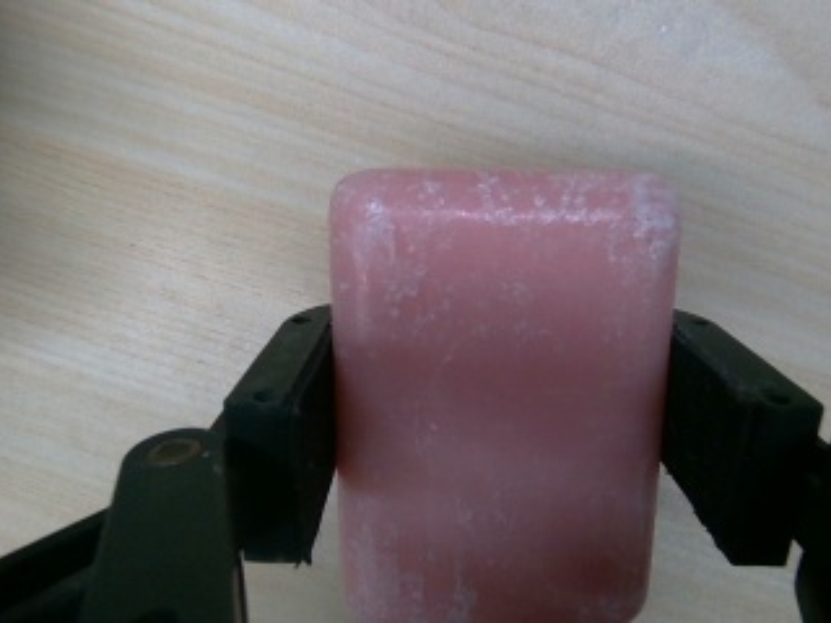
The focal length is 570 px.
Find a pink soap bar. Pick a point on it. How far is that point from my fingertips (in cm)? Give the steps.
Where the fingertips would meet: pixel (487, 344), depth: about 11.2 cm
Pink soap bar: pixel (502, 268), depth: about 7.8 cm
Forward = object depth - fingertip depth = 7.8 - 11.2 = -3.4 cm
Right of the fingertips: about -0.1 cm
Down from the fingertips: about -1.2 cm
Straight-line distance = sqrt(forward^2 + right^2 + down^2) = sqrt((-3.4)^2 + (-0.1)^2 + (-1.2)^2) = 3.6 cm
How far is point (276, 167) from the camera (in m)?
0.127
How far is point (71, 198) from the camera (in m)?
0.132
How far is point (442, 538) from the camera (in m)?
0.086
